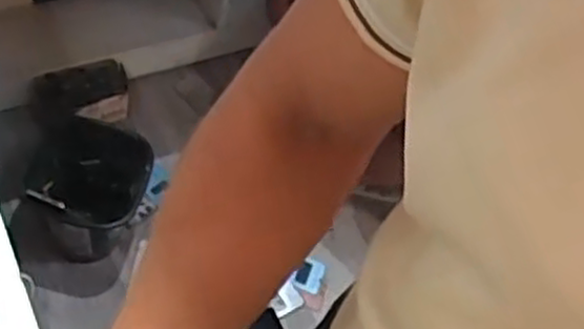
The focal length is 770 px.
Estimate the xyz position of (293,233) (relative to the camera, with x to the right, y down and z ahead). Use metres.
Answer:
(0.000, 0.036, 0.415)

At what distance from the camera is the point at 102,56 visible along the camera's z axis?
1.61m

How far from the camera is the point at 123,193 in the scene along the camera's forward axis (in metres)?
1.39

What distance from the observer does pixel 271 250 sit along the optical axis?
414mm

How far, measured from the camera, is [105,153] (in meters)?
1.38

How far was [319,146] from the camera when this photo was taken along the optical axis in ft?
1.29

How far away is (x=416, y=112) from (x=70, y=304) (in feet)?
3.88

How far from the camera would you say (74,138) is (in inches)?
54.29

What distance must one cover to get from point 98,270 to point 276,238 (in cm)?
107.6

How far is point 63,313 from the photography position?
132.1cm

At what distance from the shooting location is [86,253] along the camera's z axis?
139.3 cm

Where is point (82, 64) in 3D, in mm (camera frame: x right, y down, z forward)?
(-448, -212, 1593)

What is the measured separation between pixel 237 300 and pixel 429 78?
0.676ft

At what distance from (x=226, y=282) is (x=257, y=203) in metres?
0.05

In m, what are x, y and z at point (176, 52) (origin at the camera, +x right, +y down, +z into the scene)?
(-0.257, -0.250, 1.689)

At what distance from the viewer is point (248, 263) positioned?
0.41 meters

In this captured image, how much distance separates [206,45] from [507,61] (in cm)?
153.0
